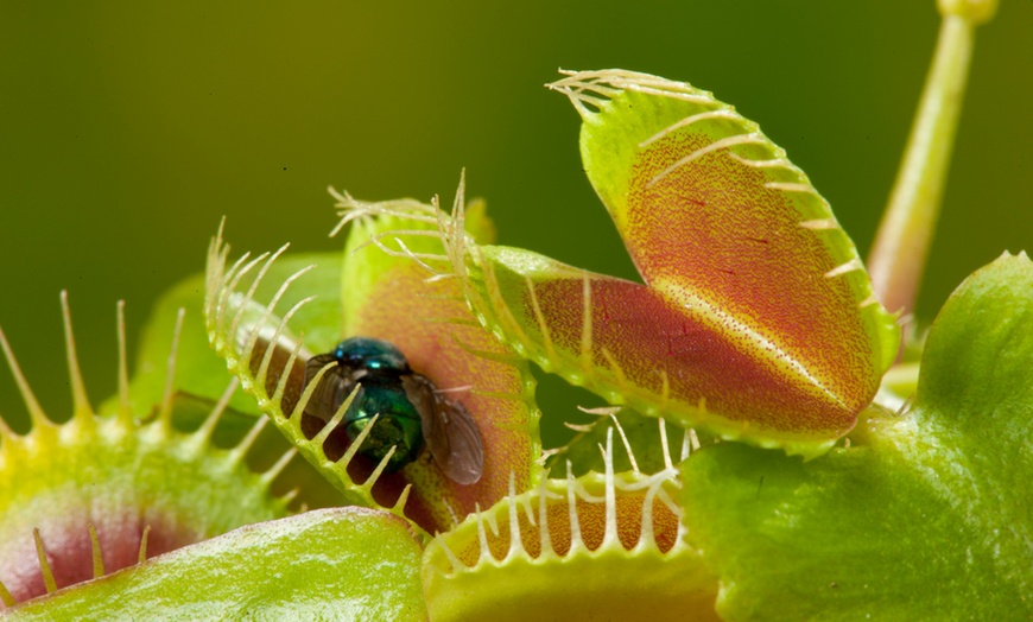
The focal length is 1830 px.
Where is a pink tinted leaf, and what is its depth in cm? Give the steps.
Location: (705, 277)
Edges: (556, 88), (859, 408)
Span in the image = √((859 − 556)² + (408 − 88)²) = 441 px
True span ≈ 1.9 cm
Distance = focal length × true span / span in the image = 1830 × 1.9 / 441 = 7.9 cm
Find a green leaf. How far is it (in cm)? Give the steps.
Location: (442, 350)
Edges: (380, 203), (501, 497)
Span in the image = √((501 − 380)² + (497 − 203)²) = 318 px
True span ≈ 1.5 cm
Distance = focal length × true span / span in the image = 1830 × 1.5 / 318 = 8.6 cm
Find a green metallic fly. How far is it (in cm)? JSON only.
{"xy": [395, 408], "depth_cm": 8.4}
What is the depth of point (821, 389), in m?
0.077
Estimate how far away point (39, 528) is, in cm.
8.9
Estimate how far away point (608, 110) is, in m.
0.079
